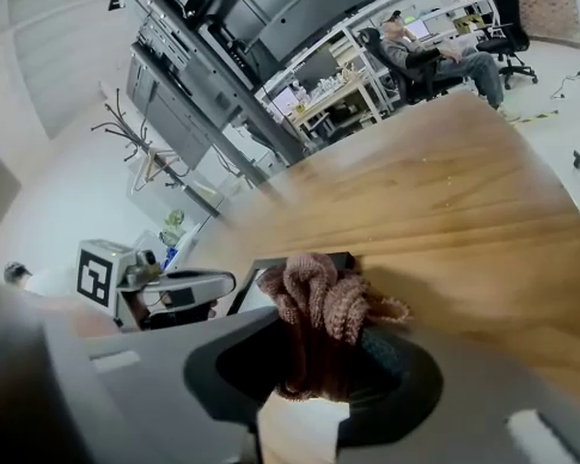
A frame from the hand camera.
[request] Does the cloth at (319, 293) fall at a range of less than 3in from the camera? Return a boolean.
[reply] False
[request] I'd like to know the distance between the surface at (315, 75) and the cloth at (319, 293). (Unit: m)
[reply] 2.998m.
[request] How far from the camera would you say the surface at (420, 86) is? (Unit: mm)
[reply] 1022mm.
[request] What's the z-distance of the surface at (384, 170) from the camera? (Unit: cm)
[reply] 20.9cm.
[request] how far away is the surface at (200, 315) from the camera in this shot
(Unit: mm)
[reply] 216mm.
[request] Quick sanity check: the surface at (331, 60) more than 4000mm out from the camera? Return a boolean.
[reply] False
